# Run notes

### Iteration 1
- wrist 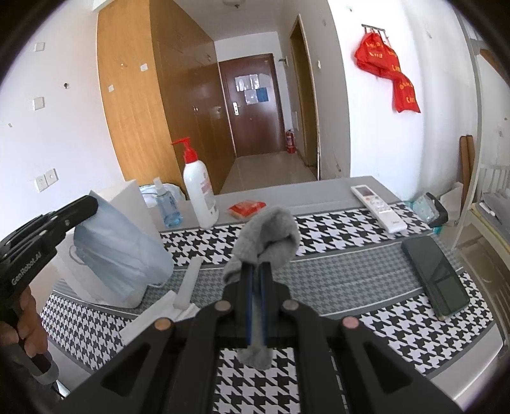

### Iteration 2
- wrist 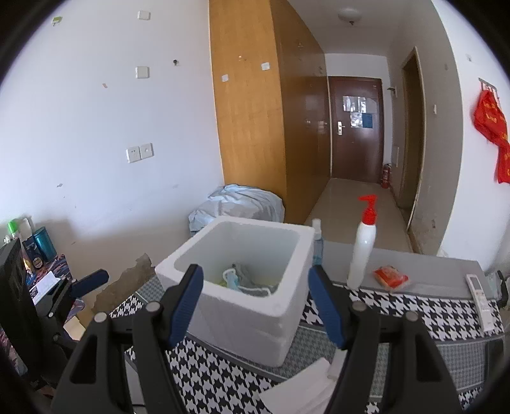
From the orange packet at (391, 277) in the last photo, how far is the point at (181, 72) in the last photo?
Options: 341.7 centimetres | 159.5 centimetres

159.5 centimetres

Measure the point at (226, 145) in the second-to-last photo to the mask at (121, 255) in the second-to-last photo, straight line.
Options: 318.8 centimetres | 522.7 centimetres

318.8 centimetres

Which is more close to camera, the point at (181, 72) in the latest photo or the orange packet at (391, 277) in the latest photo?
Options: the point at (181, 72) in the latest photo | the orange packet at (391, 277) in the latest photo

the orange packet at (391, 277) in the latest photo

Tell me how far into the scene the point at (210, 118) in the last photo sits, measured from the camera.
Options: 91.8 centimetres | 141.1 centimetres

141.1 centimetres

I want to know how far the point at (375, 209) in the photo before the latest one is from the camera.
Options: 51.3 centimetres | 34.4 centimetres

34.4 centimetres

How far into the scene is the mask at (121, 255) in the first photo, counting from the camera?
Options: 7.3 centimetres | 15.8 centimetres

15.8 centimetres

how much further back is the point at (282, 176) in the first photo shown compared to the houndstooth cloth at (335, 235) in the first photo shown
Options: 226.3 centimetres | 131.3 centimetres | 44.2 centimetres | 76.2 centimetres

226.3 centimetres

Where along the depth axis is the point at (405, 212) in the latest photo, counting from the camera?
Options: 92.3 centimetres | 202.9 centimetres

202.9 centimetres

